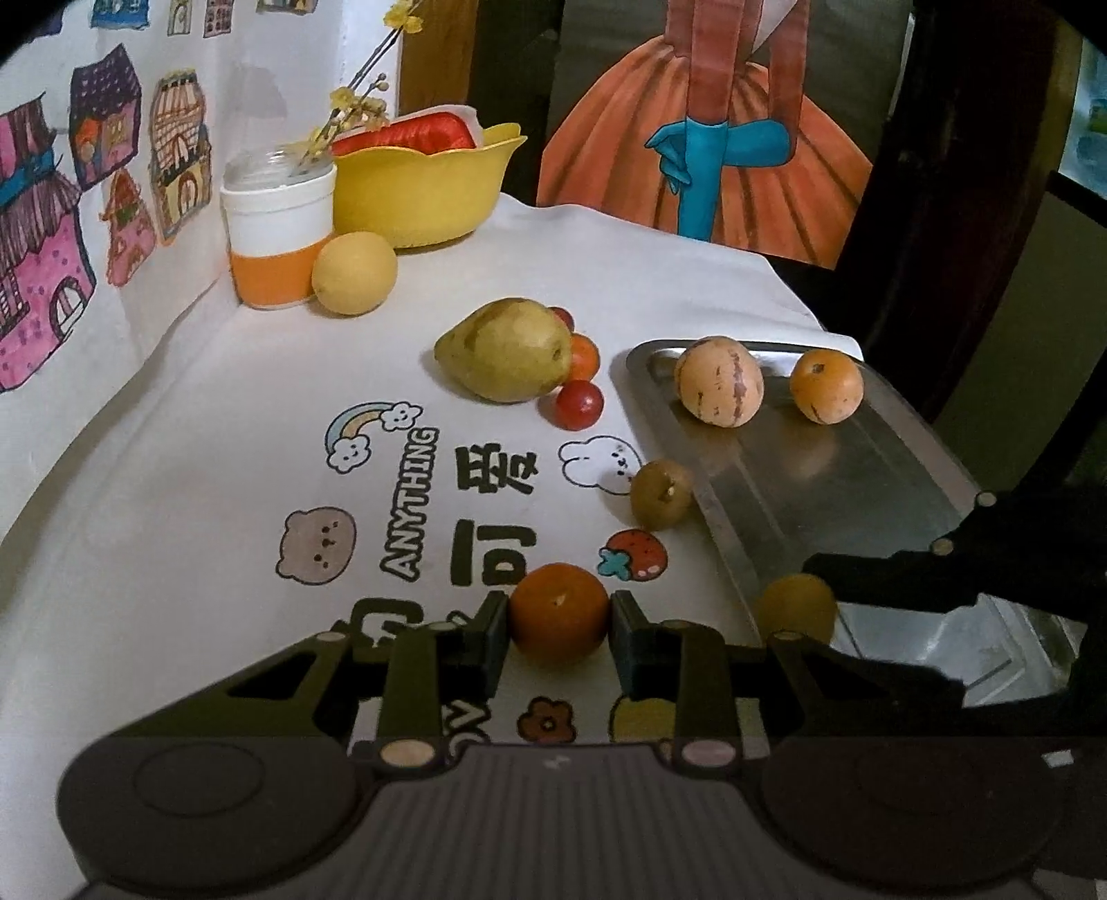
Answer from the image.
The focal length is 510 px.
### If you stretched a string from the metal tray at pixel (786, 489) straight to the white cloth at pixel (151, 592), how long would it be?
about 29.3 cm

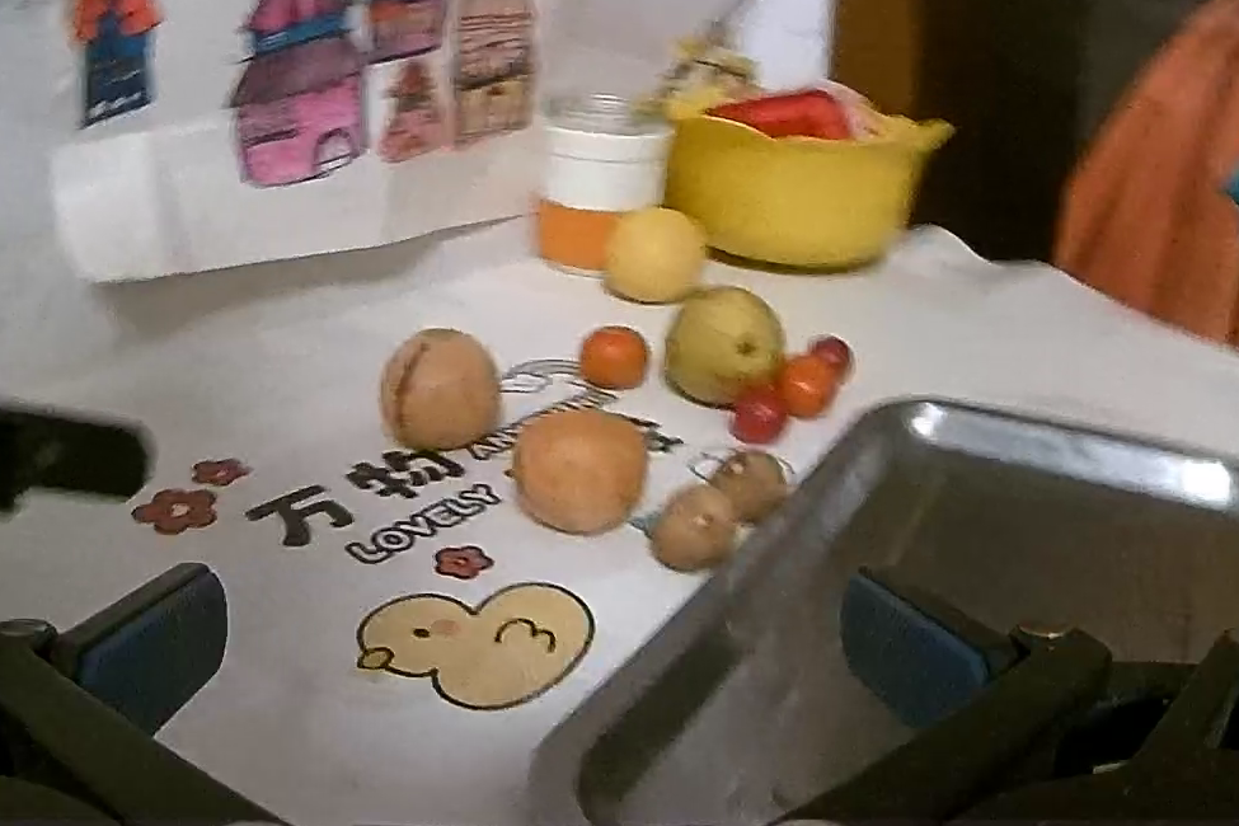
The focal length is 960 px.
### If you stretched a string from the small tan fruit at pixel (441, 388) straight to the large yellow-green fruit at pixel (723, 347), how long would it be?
about 12.3 cm

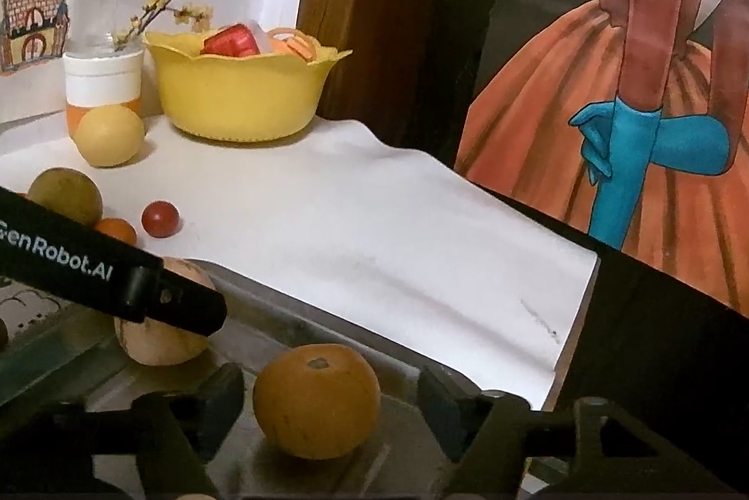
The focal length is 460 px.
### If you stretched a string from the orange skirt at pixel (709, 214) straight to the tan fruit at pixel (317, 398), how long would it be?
about 67.6 cm

